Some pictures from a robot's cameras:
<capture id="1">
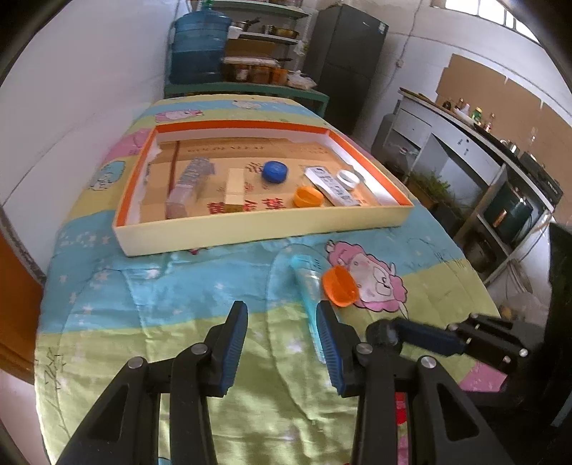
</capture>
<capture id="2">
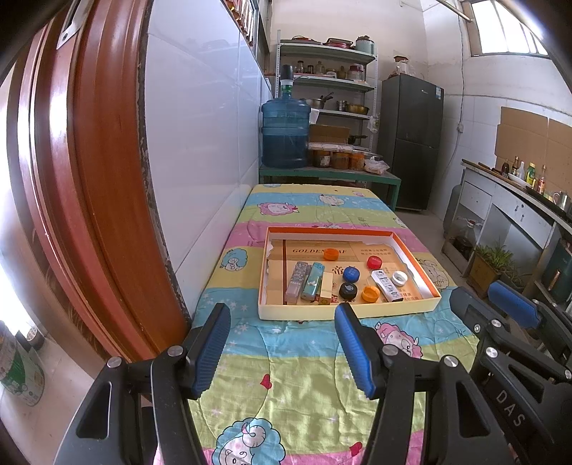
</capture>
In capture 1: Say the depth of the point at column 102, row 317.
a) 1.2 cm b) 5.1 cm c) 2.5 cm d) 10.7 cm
d)
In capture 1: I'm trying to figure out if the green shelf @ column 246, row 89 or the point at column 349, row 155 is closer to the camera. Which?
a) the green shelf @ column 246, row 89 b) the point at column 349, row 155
b)
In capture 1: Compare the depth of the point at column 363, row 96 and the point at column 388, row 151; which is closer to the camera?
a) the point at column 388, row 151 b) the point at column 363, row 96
a)
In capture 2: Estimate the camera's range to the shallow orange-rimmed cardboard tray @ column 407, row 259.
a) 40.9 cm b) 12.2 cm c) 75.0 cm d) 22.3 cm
a)
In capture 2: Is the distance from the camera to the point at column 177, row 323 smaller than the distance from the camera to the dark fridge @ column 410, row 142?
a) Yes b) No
a)
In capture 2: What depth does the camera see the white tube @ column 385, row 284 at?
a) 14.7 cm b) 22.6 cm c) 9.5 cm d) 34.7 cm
d)
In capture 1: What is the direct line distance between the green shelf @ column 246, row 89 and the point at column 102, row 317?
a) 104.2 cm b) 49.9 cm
a)
